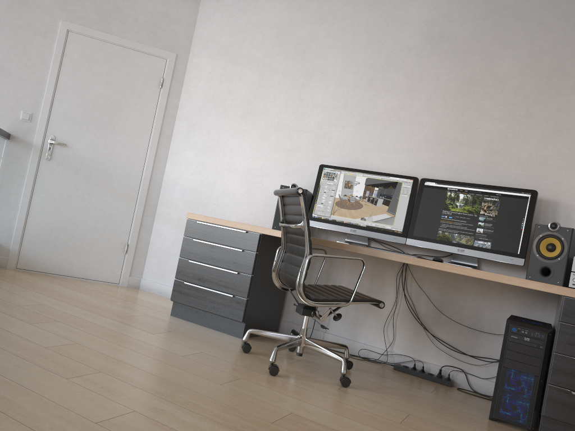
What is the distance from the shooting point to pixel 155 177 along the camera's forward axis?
176 inches

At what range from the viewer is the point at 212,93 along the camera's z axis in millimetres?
4350

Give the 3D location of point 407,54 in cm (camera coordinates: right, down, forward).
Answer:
(86, -116, 359)

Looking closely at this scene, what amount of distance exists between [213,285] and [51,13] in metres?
2.75

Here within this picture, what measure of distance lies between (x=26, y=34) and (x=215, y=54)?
156 cm

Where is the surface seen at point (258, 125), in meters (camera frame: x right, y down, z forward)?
(-0.24, -0.74, 4.09)

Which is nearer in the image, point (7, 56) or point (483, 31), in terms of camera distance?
point (483, 31)

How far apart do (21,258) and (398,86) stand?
10.9 ft

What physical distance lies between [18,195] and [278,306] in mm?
2371

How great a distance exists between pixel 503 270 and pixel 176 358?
2046 millimetres

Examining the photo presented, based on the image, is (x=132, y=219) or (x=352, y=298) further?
(x=132, y=219)

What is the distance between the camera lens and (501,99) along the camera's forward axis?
326cm

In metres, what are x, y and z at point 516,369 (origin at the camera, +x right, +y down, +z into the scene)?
(1.16, 0.78, 2.53)

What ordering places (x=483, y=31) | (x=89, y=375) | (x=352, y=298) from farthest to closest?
(x=483, y=31)
(x=352, y=298)
(x=89, y=375)

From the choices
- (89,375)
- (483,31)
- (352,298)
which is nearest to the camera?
(89,375)

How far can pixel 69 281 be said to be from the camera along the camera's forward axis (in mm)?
4118

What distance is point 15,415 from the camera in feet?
5.19

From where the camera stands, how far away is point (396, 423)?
7.29 ft

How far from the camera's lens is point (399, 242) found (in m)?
3.30

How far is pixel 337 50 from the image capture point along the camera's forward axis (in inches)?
151

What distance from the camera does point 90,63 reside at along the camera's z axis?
428 cm

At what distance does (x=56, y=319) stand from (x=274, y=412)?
1494mm

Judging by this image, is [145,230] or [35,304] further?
[145,230]
